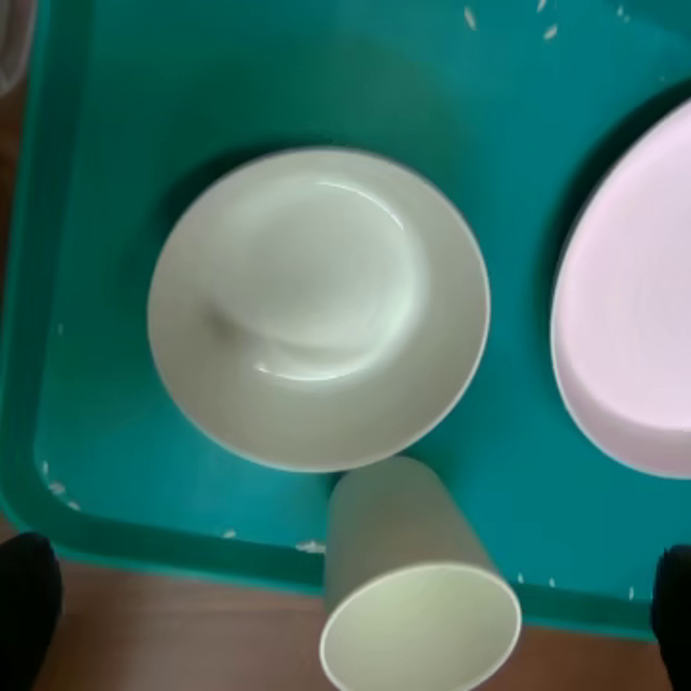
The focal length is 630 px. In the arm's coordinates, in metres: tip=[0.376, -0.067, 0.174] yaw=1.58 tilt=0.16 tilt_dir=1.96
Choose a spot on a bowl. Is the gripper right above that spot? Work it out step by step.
Bowl: pixel (317, 306)
Where the gripper would land: (295, 266)
Offset right in the image ≈ 0.009 m
Offset up in the image ≈ -0.017 m
Image right, in the arm's axes = (cos(yaw), sin(yaw)) = (cos(1.58), sin(1.58)) = (-0.009, 1.000)
Image up, in the arm's axes = (-sin(yaw), cos(yaw)) = (-1.000, -0.009)
Move = offset right × image right + offset up × image up = 0.009 × (-0.009, 1.000) + (-0.017) × (-1.000, -0.009) = (0.017, 0.009) m
New position = tip + move = (0.376, -0.067) + (0.017, 0.009) = (0.393, -0.058) m
Distance to move = √(0.017² + 0.009²) = 0.019 m
Lined up (within 0.02 m)? 0.019 < 0.02, so yes
